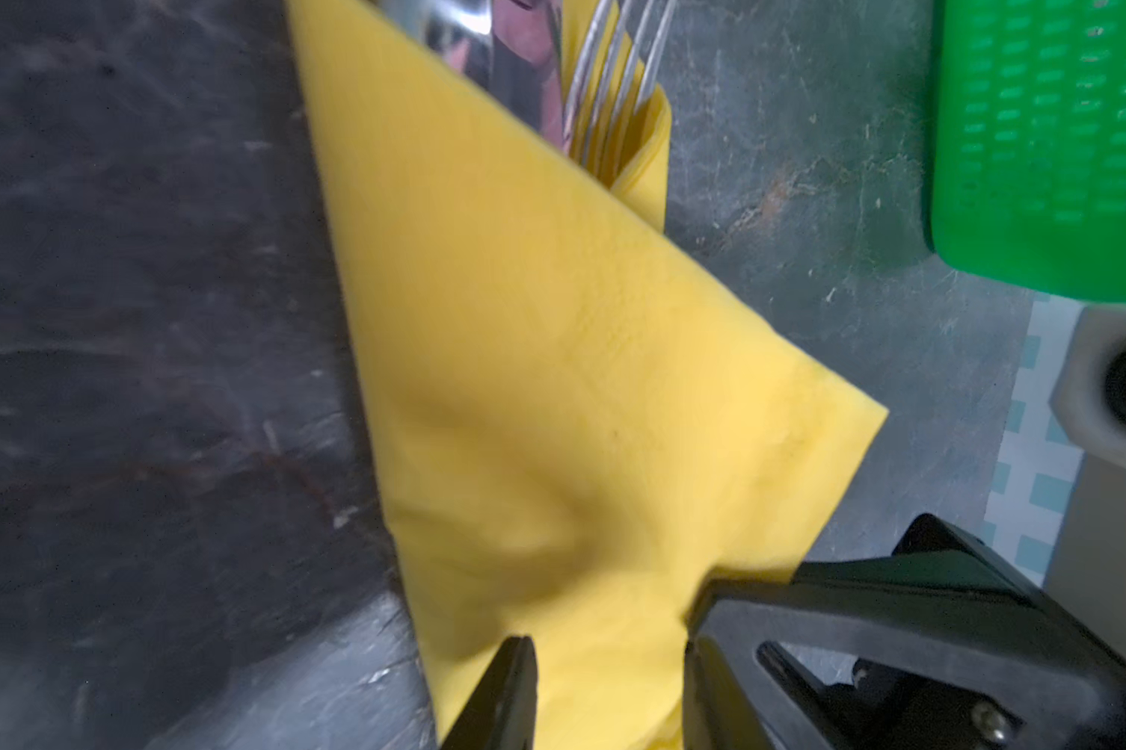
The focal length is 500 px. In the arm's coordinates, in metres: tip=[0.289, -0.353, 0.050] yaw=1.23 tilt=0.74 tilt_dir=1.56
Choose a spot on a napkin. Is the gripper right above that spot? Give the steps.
Napkin: pixel (614, 447)
Spot straight below the gripper: (548, 621)
Error right in the image: about 0.013 m
Error up in the image: about 0.035 m
Image right, in the arm's axes = (cos(yaw), sin(yaw)) = (cos(1.23), sin(1.23)) = (0.334, 0.942)
Image up, in the arm's axes = (-sin(yaw), cos(yaw)) = (-0.942, 0.334)
Move = error right * image right + error up * image up = 0.013 * (0.334, 0.942) + 0.035 * (-0.942, 0.334) = (-0.029, 0.024) m
New position = tip + move = (0.289, -0.353) + (-0.029, 0.024) = (0.260, -0.329) m
Length of the move = sqrt((-0.029)^2 + 0.024^2) = 0.038 m
Lined up (within 0.02 m)? 0.038 >= 0.02, so no
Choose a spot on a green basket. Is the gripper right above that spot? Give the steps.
Green basket: pixel (1118, 58)
Spot straight below the gripper: (548, 621)
Error right in the image: about 0.199 m
Error up in the image: about 0.130 m
Image right, in the arm's axes = (cos(yaw), sin(yaw)) = (cos(1.23), sin(1.23)) = (0.334, 0.942)
Image up, in the arm's axes = (-sin(yaw), cos(yaw)) = (-0.942, 0.334)
Move = error right * image right + error up * image up = 0.199 * (0.334, 0.942) + 0.130 * (-0.942, 0.334) = (-0.056, 0.231) m
New position = tip + move = (0.289, -0.353) + (-0.056, 0.231) = (0.233, -0.122) m
Length of the move = sqrt((-0.056)^2 + 0.231^2) = 0.238 m
Lined up (within 0.02 m)? 0.238 >= 0.02, so no
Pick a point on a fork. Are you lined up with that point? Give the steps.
Fork: pixel (594, 143)
Spot straight below the gripper: (548, 621)
Error right in the image: about 0.027 m
Error up in the image: about 0.094 m
Image right, in the arm's axes = (cos(yaw), sin(yaw)) = (cos(1.23), sin(1.23)) = (0.334, 0.942)
Image up, in the arm's axes = (-sin(yaw), cos(yaw)) = (-0.942, 0.334)
Move = error right * image right + error up * image up = 0.027 * (0.334, 0.942) + 0.094 * (-0.942, 0.334) = (-0.080, 0.057) m
New position = tip + move = (0.289, -0.353) + (-0.080, 0.057) = (0.209, -0.296) m
Length of the move = sqrt((-0.080)^2 + 0.057^2) = 0.098 m
Lined up (within 0.02 m)? 0.098 >= 0.02, so no
